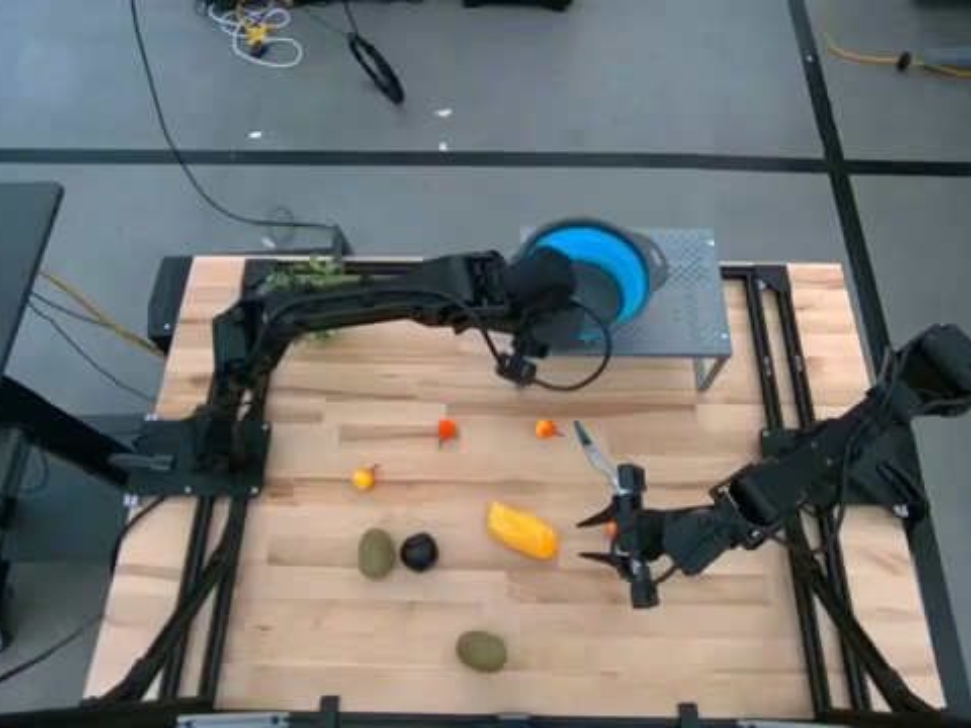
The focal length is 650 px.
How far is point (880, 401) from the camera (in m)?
0.670
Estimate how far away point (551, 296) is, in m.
0.735
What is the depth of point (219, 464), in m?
0.935
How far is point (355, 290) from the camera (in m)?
0.702
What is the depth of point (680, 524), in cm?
71.5
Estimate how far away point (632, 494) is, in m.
0.853
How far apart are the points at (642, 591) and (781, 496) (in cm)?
20.5
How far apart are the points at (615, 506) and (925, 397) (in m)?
0.378
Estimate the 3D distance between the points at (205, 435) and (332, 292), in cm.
34.0
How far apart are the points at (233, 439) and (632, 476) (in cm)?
55.2
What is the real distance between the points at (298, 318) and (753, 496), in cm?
55.0
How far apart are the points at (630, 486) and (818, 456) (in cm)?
22.8
